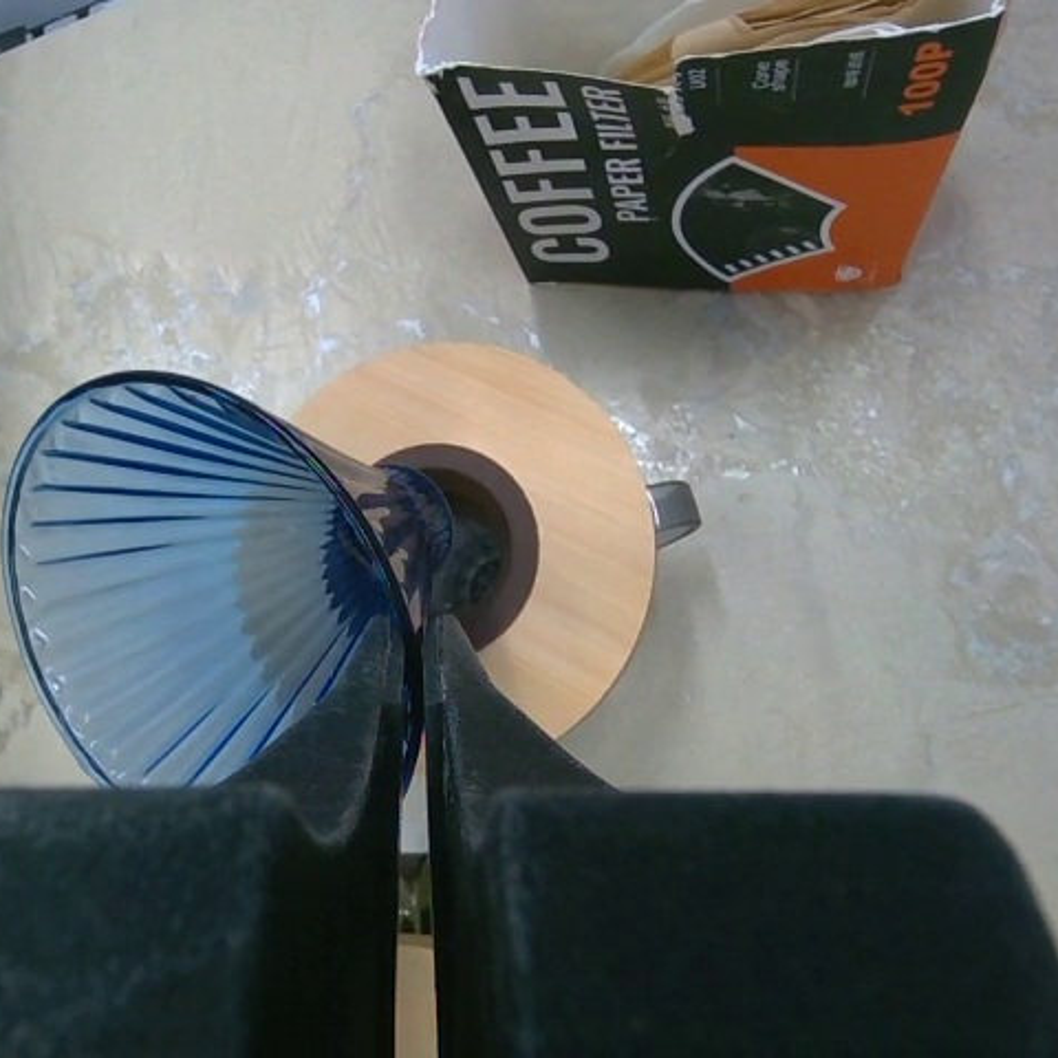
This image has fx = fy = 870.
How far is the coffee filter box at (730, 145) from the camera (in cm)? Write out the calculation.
Actual span ≈ 13.0 cm
Endpoints: (461, 145), (953, 145)
Span in the image = 953 - 461 = 492 px
Depth = focal length * actual span / span in the image = 870 * 13.0 / 492 = 23.0 cm
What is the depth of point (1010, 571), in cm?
27.7
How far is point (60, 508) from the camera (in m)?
0.173
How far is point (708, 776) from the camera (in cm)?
29.5
